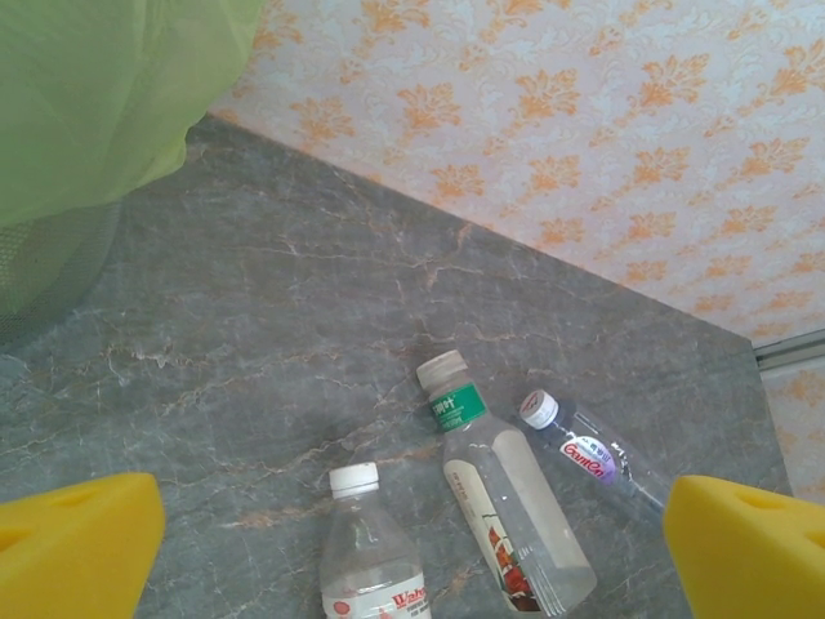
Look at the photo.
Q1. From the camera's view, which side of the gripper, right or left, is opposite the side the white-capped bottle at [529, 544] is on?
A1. left

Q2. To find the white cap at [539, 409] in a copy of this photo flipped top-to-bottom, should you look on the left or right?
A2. right

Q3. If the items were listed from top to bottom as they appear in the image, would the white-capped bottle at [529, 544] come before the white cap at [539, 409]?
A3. no

